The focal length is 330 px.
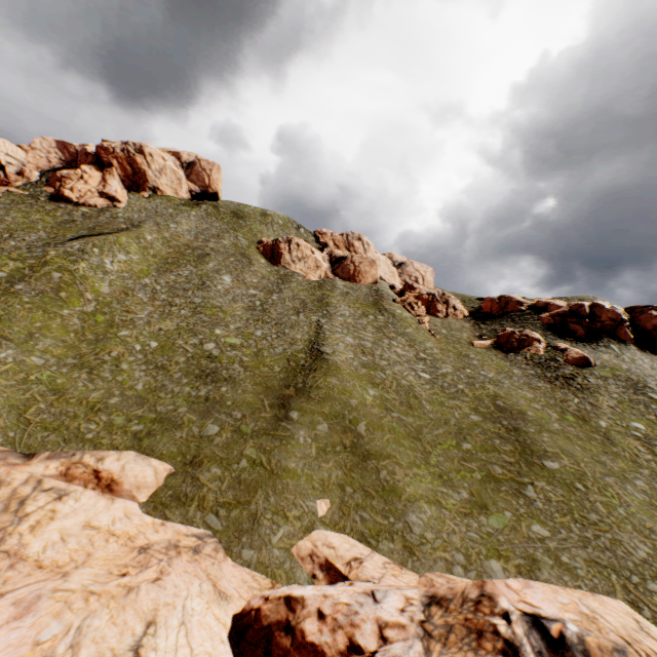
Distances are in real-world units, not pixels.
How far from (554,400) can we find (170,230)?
6547 centimetres

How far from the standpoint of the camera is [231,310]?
44531 mm

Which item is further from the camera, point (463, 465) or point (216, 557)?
point (463, 465)

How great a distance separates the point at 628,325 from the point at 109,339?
2628 inches

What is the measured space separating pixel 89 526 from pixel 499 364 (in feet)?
146

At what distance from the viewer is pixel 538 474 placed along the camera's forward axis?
25.0 metres

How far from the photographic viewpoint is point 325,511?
2045 cm

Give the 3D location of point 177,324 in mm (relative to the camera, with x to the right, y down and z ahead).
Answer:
(-18049, -428, 39156)

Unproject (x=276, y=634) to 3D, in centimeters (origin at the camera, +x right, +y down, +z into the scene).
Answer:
(-182, 1077, 1155)

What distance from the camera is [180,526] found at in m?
18.2

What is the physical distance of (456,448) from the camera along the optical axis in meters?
27.5

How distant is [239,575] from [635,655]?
15.1 meters

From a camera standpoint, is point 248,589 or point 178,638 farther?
point 248,589

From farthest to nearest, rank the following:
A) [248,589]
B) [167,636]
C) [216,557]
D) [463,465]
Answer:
[463,465] > [216,557] > [248,589] > [167,636]

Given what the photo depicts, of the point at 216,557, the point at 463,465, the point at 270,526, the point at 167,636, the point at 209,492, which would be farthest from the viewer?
the point at 463,465

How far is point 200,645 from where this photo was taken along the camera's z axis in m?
11.1

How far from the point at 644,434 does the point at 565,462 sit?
1252 cm

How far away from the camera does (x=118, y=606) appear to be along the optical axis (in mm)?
10742

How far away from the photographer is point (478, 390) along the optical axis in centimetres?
3691

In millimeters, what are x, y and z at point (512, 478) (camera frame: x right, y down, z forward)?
(13752, 11224, 24516)

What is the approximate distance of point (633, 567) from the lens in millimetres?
18656

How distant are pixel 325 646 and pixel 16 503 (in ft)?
52.3

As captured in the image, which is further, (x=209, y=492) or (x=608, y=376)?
(x=608, y=376)
